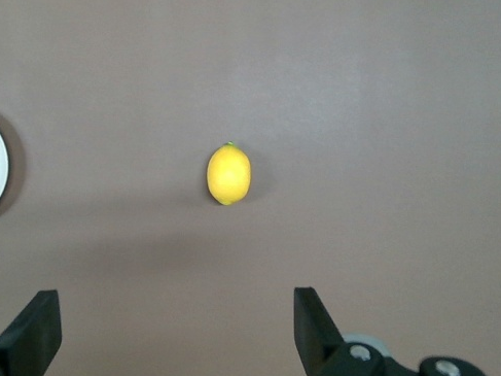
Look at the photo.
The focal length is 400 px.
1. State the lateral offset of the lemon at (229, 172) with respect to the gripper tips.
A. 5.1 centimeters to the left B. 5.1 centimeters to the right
B
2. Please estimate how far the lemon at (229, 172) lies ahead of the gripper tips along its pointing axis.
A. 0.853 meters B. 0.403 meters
B
